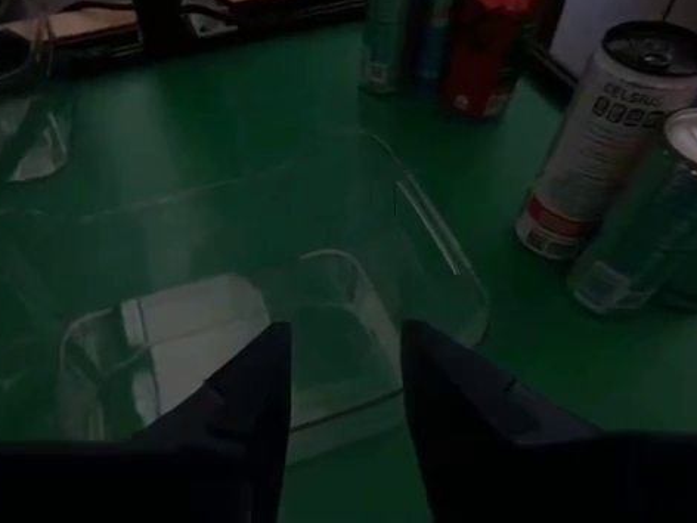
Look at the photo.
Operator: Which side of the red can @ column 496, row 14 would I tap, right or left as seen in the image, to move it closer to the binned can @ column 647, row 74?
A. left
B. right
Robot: A.
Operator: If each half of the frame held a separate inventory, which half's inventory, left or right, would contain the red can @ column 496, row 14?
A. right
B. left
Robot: A.
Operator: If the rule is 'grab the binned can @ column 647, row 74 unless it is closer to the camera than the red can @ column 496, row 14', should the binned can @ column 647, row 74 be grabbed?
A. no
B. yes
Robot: A.
